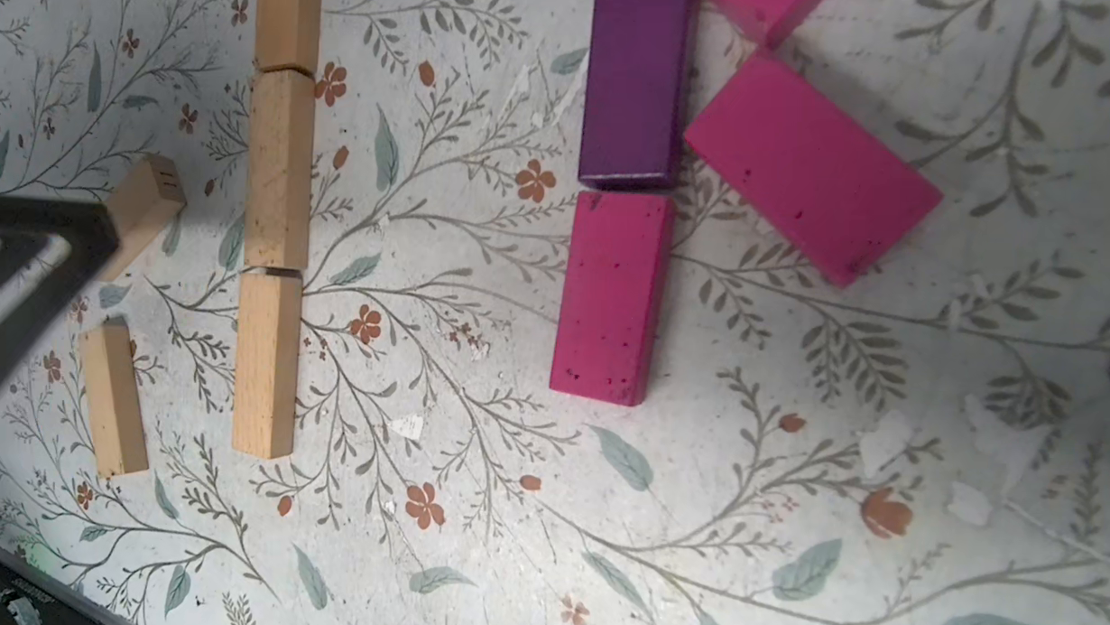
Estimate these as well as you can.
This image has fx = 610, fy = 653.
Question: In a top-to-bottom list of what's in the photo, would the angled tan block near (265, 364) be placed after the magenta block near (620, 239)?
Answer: yes

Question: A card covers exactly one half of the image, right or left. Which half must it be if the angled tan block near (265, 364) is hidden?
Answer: left

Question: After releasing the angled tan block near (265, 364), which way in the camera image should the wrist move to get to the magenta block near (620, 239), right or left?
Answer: right

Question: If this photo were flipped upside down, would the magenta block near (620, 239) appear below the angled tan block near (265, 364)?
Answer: yes

